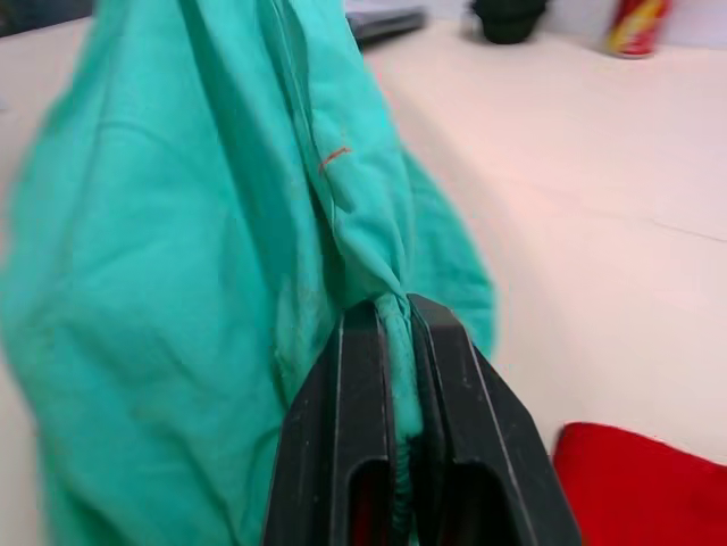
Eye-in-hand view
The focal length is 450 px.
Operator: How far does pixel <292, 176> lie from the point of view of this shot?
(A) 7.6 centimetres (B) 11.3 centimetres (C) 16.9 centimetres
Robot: B
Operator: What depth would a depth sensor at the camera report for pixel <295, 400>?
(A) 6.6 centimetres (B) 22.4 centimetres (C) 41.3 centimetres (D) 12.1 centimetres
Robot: A
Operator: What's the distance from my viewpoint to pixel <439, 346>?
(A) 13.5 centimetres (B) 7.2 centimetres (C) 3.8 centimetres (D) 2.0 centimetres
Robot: B
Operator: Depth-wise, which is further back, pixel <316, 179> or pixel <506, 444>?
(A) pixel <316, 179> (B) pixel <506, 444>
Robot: A
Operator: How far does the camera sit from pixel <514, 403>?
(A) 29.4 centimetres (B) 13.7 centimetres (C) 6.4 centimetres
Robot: C
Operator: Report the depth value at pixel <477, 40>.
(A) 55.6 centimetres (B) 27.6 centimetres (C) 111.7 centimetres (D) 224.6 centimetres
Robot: A
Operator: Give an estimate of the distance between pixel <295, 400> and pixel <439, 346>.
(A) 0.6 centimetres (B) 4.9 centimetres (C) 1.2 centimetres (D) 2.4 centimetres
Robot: D
